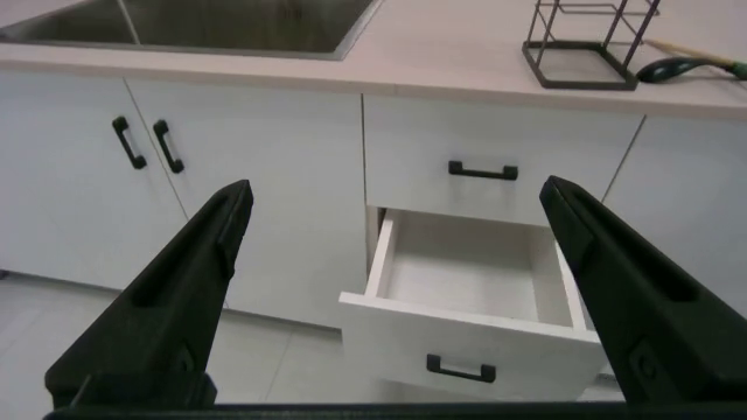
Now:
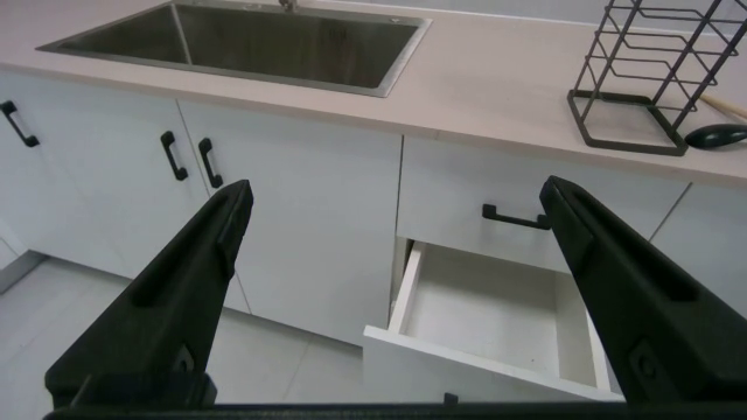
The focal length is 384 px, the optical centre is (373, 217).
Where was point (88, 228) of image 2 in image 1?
[45, 234]
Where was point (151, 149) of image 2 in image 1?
[104, 139]
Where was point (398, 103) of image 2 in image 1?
[356, 64]
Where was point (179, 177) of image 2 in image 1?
[137, 166]
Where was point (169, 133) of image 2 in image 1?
[122, 119]
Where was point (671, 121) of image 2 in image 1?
[621, 60]
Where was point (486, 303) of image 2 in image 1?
[463, 269]
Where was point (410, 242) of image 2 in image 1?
[381, 210]
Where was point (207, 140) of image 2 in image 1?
[162, 122]
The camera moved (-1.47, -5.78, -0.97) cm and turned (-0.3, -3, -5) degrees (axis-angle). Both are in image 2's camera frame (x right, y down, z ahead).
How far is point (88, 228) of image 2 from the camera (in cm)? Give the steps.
In image 1: (45, 234)
Lens distortion: small
With the camera's turn undone = (45, 234) rotated by (0.3, 3, 5) degrees = (78, 205)
Shift in y = 205 - 228 = -23 px
Pixels from centre = 205 - 217 = -12 px
Depth = (focal length * move down - pixels from centre * move ahead) / shift = (384 * (-5.78) - (-12) * (-0.97)) / (-23) = (-2219.52 - 11.64) / (-23) = -2231.16 / (-23) = 97.0 cm
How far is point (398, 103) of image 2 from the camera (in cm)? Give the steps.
In image 1: (356, 64)
Lens distortion: small
With the camera's turn undone = (356, 64) rotated by (0.3, 3, 5) degrees = (390, 62)
Shift in y = 62 - 103 = -41 px
Pixels from centre = 62 - 217 = -155 px
Depth = (focal length * move down - pixels from centre * move ahead) / shift = (384 * (-5.78) - (-155) * (-0.97)) / (-41) = (-2219.52 - 150.35) / (-41) = -2369.87 / (-41) = 57.8 cm
